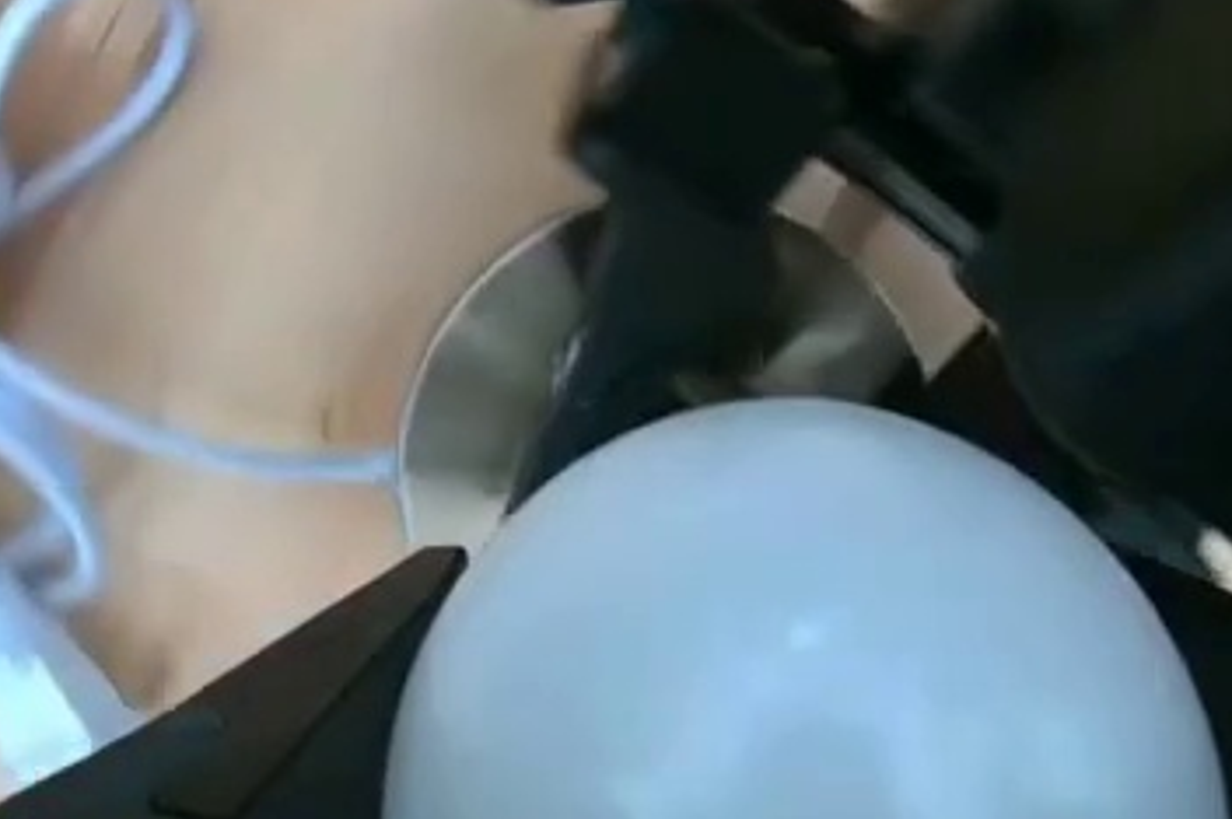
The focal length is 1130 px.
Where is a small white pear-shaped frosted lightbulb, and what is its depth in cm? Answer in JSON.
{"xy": [803, 775], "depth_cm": 6.8}
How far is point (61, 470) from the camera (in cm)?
18.6
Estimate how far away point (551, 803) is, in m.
0.070
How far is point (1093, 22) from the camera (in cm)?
10.2
